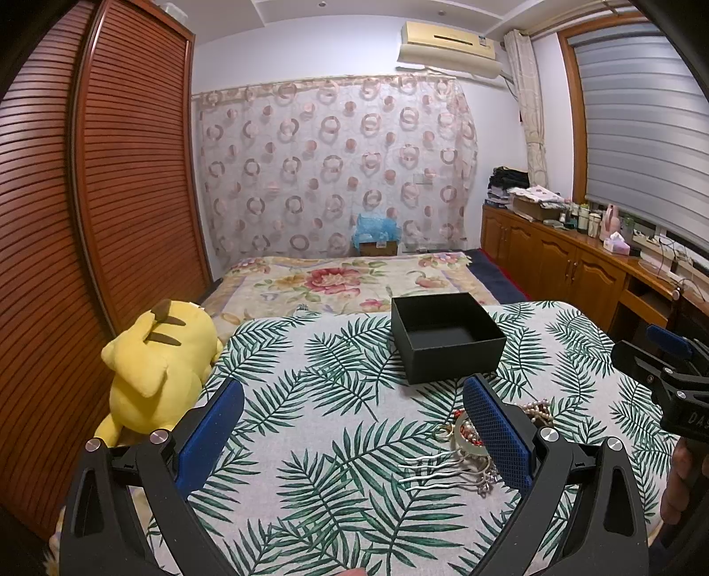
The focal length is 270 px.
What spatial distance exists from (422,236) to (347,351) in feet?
6.625

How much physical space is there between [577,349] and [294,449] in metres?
0.448

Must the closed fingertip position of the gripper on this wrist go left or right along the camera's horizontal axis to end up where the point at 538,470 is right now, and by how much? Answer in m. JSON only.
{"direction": "right", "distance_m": 0.049}

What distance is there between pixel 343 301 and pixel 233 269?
71.6 centimetres

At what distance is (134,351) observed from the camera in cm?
42.7

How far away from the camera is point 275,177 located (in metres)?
1.926

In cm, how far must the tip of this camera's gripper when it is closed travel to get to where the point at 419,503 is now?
16.3

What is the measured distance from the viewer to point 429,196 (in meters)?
2.071

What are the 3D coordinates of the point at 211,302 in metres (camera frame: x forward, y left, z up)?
(1.026, 0.595, -0.004)

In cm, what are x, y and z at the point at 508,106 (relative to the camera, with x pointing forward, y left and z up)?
(167.9, -138.5, 175.8)

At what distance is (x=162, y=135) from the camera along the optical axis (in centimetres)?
75.5

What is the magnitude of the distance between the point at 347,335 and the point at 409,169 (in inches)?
77.65

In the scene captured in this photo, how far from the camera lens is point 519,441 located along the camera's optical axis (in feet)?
0.211

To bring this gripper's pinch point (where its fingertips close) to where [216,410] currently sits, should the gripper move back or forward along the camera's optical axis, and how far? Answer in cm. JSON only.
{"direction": "back", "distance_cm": 4.7}

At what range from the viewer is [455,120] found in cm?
177.0

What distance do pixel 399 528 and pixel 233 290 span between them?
1156 mm

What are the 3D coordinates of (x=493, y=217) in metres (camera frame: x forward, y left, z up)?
(2.013, -1.169, 0.710)

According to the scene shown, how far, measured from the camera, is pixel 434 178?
2.003m

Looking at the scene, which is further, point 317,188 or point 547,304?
point 317,188

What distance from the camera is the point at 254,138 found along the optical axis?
1762mm

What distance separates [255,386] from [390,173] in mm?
2065

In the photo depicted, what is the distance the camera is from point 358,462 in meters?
0.231

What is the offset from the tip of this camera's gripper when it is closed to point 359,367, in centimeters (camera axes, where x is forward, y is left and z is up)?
(22.5, -0.7, -5.2)

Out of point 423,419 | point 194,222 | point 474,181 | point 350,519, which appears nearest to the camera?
point 350,519

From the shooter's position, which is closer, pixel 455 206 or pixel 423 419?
pixel 423 419

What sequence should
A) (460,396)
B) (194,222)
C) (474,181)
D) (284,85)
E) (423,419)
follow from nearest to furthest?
(423,419) → (460,396) → (194,222) → (284,85) → (474,181)
